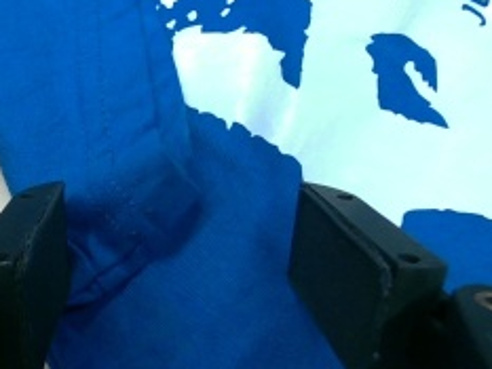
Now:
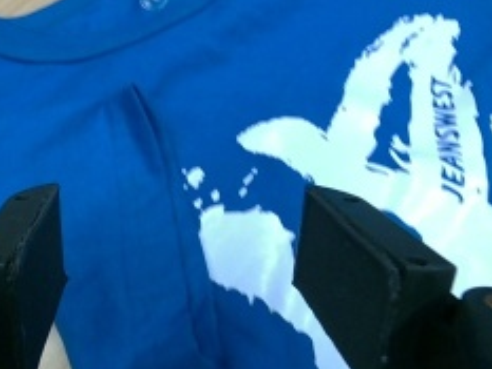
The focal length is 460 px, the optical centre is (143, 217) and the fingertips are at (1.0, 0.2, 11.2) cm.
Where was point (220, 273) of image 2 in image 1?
[195, 96]
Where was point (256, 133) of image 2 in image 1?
out of view
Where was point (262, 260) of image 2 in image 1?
[242, 84]
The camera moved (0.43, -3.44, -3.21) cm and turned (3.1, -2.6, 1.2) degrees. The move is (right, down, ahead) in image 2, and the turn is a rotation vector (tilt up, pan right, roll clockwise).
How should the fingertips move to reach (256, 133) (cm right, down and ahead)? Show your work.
In image 1: out of view, so can't triangulate
Depth by eye: about 17.4 cm
Right of the camera = (x - centre x) * depth / focal length = (256 - 143) * 17.4 / 460 = 4.3 cm
Down from the camera = (y - centre y) * depth / focal length = (133 - 217) * 17.4 / 460 = -3.2 cm
From the fingertips = (right, down, depth) - fingertips = (4.3, -3.2, 17.4) - (1.0, 0.2, 11.2) = (3.3, -3.4, 6.2) cm
Is that point where the fingertips would close? no
